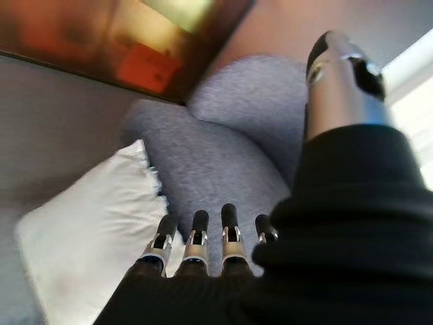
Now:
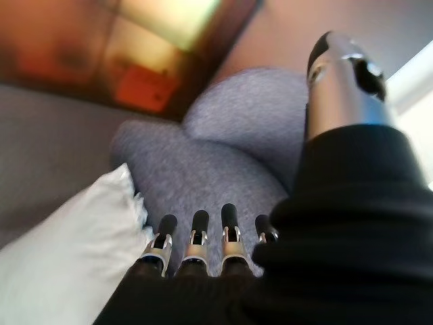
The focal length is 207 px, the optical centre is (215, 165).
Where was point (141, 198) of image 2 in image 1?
[155, 171]
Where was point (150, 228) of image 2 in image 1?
[164, 198]
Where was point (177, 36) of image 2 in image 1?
[180, 18]
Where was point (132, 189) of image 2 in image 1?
[148, 161]
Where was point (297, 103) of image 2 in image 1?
[293, 90]
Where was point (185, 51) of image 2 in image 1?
[187, 33]
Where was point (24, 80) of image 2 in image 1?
[28, 55]
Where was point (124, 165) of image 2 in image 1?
[140, 140]
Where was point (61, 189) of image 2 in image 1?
[72, 162]
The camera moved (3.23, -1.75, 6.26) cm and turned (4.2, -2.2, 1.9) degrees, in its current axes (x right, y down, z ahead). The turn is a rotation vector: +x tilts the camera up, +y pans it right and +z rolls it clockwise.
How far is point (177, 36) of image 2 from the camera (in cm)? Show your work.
In image 1: (180, 18)
Lens distortion: small
Corrected for the turn = (180, 18) rotated by (-4.2, 2.2, -1.9) degrees = (185, 42)
Shift in x = 185 - 177 = 8 px, too small to triangulate
Depth ≈ 101.2 cm
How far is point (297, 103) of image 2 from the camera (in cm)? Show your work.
In image 1: (293, 90)
Lens distortion: small
Corrected for the turn = (293, 90) rotated by (-4.2, 2.2, -1.9) degrees = (298, 103)
Shift in x = 298 - 297 = 1 px, too small to triangulate
Depth ≈ 74.4 cm
